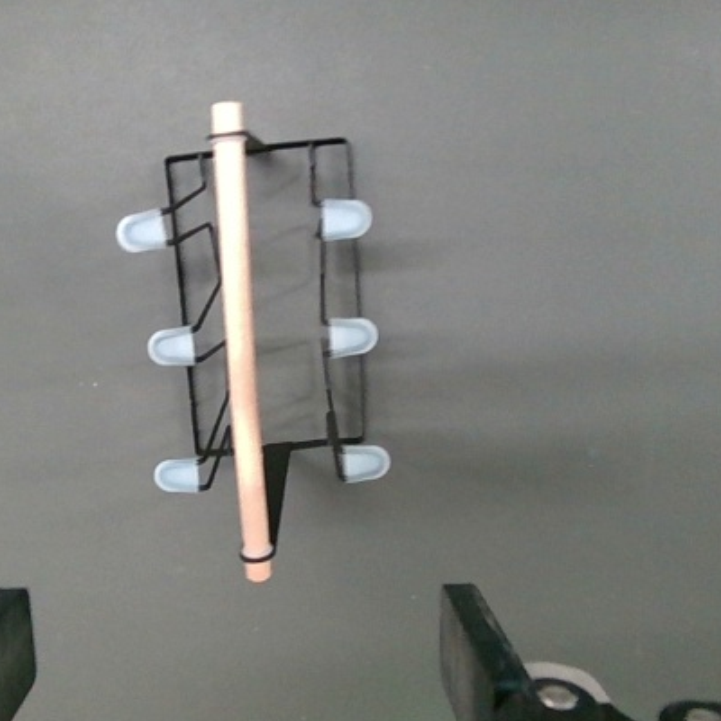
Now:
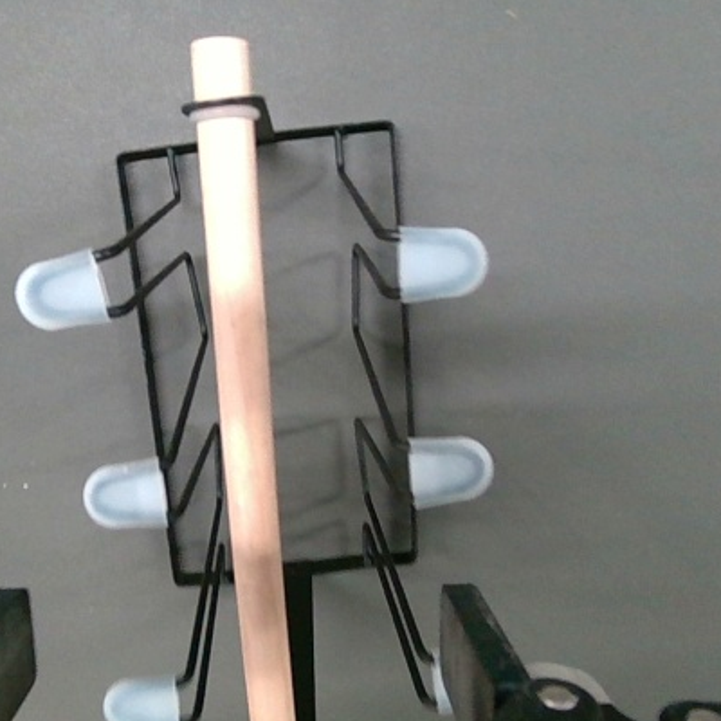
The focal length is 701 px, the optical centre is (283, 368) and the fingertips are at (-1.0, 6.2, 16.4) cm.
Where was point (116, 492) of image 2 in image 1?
[166, 345]
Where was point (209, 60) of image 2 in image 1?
[220, 113]
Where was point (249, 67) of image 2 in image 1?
[239, 119]
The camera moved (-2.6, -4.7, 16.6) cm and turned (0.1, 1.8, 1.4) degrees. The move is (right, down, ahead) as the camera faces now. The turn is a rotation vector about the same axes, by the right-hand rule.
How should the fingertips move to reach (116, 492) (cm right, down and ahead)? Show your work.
In image 1: (166, 345)
Lens distortion: small
With the camera's turn undone = (166, 345) rotated by (-0.1, -1.8, -1.4) degrees = (143, 349)
Disparity in y = 349 - 492 = -143 px
Pixels from centre = 349 - 368 = -19 px
Depth = (focal length * move down - pixels from centre * move ahead) / disparity = (701 * (-4.7) - (-19) * 16.6) / (-143) = (-3294.7 - (-315.4)) / (-143) = -2979.3 / (-143) = 20.8 cm
Right of the camera = (x - centre x) * depth / focal length = (116 - 283) * 20.8 / 701 = -5.0 cm
Down from the camera = (y - centre y) * depth / focal length = (492 - 368) * 20.8 / 701 = 3.7 cm
Offset = (right, down, depth) - fingertips = (-5.0, 3.7, 20.8) - (-1.0, 6.2, 16.4) = (-4.0, -2.5, 4.4) cm
Between the fingers? no
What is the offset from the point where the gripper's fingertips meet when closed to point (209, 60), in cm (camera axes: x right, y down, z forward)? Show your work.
In image 1: (220, 113)
Lens distortion: small
With the camera's turn undone = (220, 113) rotated by (-0.1, -1.8, -1.4) degrees = (192, 115)
Disparity in y = 115 - 60 = 55 px
Pixels from centre = 115 - 368 = -253 px
Depth = (focal length * move down - pixels from centre * move ahead) / disparity = (701 * (-4.7) - (-253) * 16.6) / 55 = (-3294.7 - (-4199.8)) / 55 = 905.1 / 55 = 16.5 cm
Right of the camera = (x - centre x) * depth / focal length = (209 - 283) * 16.5 / 701 = -1.7 cm
Down from the camera = (y - centre y) * depth / focal length = (60 - 368) * 16.5 / 701 = -7.2 cm
Offset = (right, down, depth) - fingertips = (-1.7, -7.2, 16.5) - (-1.0, 6.2, 16.4) = (-0.7, -13.4, 0.1) cm
Between the fingers? no
